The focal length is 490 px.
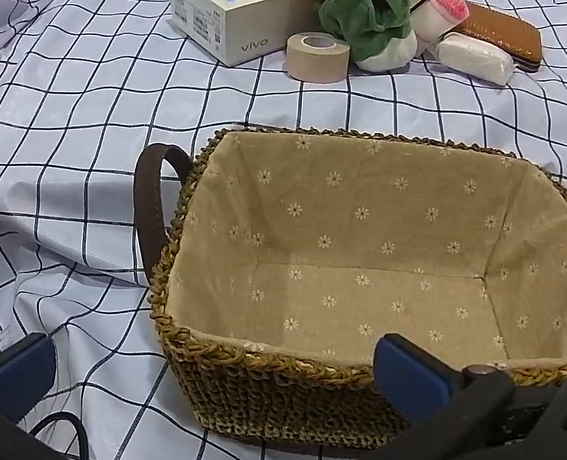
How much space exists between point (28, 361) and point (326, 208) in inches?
9.81

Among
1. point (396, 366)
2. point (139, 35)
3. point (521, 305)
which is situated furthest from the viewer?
point (139, 35)

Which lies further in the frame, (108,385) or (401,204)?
(401,204)

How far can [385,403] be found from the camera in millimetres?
190

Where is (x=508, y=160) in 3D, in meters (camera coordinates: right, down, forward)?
(0.159, -0.047, 0.316)

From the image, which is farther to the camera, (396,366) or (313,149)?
(313,149)

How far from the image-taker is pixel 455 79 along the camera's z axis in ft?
1.23

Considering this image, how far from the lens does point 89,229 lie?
31.8 centimetres

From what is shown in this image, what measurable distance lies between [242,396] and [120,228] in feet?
0.57

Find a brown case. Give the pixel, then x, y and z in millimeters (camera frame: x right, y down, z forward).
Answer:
(506, 35), at (220, -183, 413)

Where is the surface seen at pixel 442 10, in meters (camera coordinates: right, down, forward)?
(0.137, -0.181, 0.368)

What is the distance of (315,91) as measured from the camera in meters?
0.35

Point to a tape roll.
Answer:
(317, 55)

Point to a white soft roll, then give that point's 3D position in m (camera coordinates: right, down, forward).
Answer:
[477, 58], at (0.160, -0.136, 0.361)

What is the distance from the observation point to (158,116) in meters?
0.34

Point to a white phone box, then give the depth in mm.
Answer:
(233, 6), 341 mm

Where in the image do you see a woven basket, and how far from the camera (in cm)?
[266, 387], 18.9 cm

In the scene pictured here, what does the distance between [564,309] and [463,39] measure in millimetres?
237

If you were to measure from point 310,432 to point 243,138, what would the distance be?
7.32 inches

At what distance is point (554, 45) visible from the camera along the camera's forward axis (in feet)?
1.47

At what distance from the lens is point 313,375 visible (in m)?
0.18

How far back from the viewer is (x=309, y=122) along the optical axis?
1.086ft
